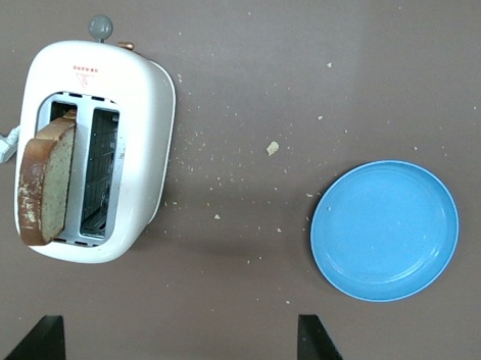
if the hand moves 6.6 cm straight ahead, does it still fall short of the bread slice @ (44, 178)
yep
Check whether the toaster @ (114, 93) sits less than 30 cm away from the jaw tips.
yep
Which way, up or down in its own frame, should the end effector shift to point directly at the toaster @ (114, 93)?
up
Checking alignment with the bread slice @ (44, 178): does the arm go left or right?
left
